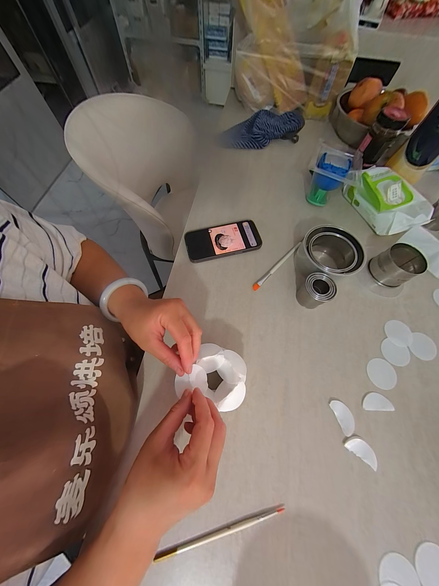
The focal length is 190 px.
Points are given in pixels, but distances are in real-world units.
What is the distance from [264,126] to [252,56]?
0.171 meters

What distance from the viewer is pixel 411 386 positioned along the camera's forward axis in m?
0.326

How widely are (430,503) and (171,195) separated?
1.172 metres

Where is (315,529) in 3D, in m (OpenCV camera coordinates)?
(0.127, 0.311, 0.254)

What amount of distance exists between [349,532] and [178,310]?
14.53 inches

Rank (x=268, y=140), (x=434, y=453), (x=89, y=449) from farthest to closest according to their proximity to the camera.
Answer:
(x=268, y=140)
(x=434, y=453)
(x=89, y=449)

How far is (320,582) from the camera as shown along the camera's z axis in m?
0.236

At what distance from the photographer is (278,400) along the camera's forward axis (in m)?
0.312

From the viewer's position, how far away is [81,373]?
235 millimetres

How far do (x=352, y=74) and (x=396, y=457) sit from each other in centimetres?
96.0

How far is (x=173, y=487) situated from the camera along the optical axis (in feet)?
0.553

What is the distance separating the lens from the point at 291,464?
0.280m

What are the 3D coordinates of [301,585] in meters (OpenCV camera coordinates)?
(0.100, 0.356, 0.234)

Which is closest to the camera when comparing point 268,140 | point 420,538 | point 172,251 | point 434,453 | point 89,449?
point 89,449

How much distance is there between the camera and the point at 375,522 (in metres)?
0.260

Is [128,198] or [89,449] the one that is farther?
[128,198]

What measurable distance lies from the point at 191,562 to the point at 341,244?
1.746ft

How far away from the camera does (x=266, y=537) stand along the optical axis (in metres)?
0.248

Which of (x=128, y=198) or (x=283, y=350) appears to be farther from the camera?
(x=128, y=198)

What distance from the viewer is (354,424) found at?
0.985ft

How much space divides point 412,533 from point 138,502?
36.5 centimetres

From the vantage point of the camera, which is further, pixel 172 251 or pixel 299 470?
pixel 172 251

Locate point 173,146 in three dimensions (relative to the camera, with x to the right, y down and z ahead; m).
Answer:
(-0.188, -0.590, 0.785)
